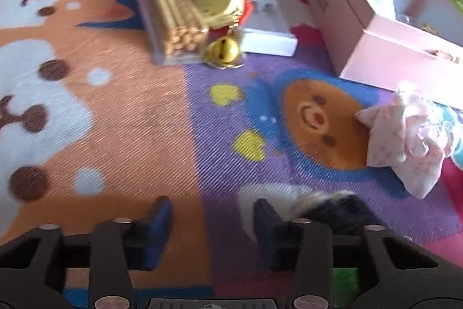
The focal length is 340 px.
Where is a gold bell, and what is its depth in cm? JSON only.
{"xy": [223, 53], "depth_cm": 23.8}
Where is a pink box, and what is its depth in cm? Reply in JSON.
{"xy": [453, 67], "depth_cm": 24.9}
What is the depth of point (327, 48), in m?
0.290
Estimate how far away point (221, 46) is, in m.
0.237
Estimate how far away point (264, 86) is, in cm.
24.5
